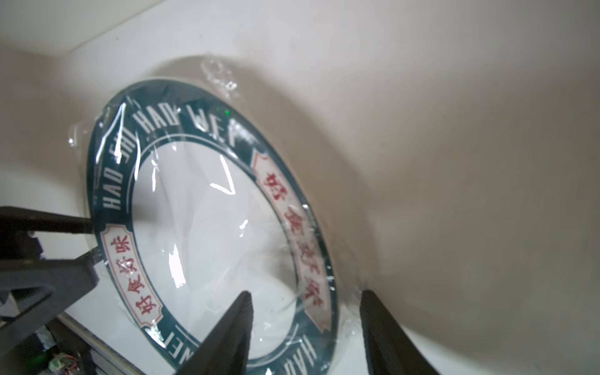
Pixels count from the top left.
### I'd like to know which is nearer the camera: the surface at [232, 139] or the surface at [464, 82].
surface at [464, 82]

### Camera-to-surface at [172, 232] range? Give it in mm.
129

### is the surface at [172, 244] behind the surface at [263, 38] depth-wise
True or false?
True

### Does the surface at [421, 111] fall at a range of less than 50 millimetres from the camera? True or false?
False

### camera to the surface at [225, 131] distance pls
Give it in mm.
89

